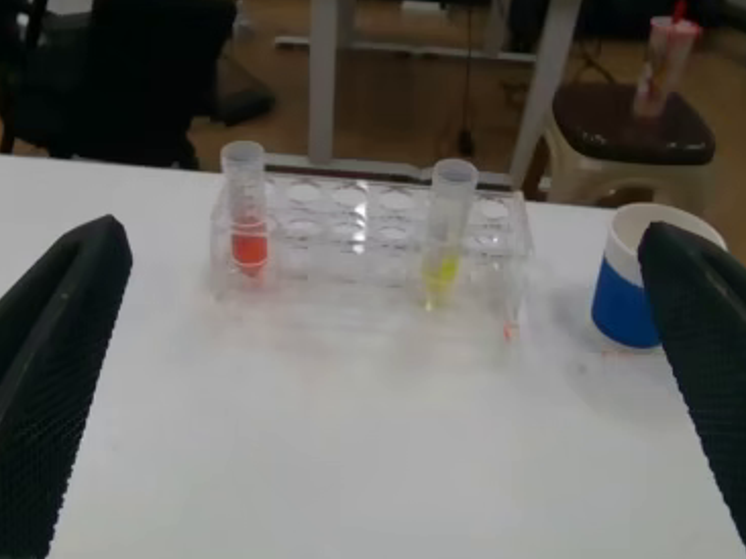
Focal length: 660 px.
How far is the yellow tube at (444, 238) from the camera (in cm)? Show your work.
True size ≈ 12.0 cm
Opposite edges: (433, 309), (458, 158)
Size in the image = √((458 − 433)² + (309 − 158)²) = 153 px
Distance from the camera = focal length × true size / size in the image = 660 × 12.0 / 153 = 51.8 cm
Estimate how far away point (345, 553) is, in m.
0.375
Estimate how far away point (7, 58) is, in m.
1.157
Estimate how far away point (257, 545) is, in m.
0.378
